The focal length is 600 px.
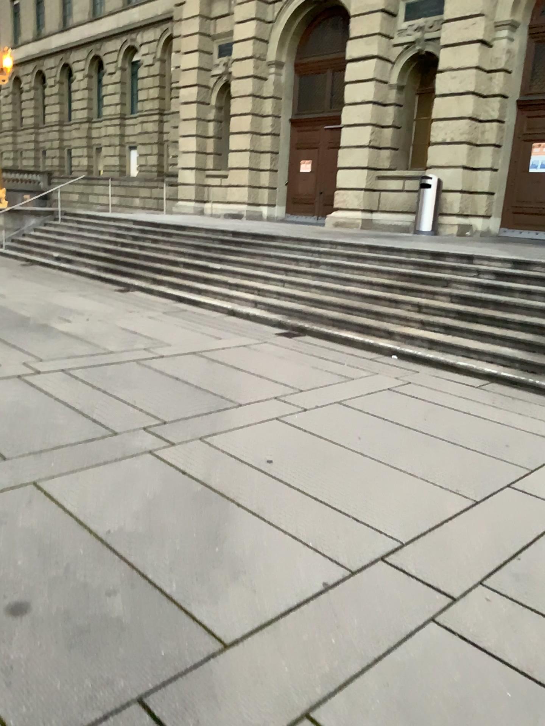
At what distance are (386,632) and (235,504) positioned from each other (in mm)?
1171

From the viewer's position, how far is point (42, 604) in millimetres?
2383

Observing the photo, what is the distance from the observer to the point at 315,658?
2189 millimetres

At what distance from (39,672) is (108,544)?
806 millimetres

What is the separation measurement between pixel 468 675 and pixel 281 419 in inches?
108

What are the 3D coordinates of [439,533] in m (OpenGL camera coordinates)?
(0.88, -0.93, -3.14)

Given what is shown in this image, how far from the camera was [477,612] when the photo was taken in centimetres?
251

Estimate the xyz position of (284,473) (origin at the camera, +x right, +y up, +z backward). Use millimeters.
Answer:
(78, -739, -3750)

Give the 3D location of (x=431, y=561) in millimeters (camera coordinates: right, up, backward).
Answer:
(763, -985, -2871)

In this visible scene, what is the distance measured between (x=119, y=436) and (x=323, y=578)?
1.99 meters

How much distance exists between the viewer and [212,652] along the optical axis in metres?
2.19

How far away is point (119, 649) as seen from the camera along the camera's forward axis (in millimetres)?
2168

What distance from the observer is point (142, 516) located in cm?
310

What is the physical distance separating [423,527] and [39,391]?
128 inches

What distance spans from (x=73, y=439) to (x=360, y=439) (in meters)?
2.02

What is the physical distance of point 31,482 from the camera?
134 inches

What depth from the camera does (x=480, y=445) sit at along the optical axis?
4438 millimetres

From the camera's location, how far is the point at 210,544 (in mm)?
2885
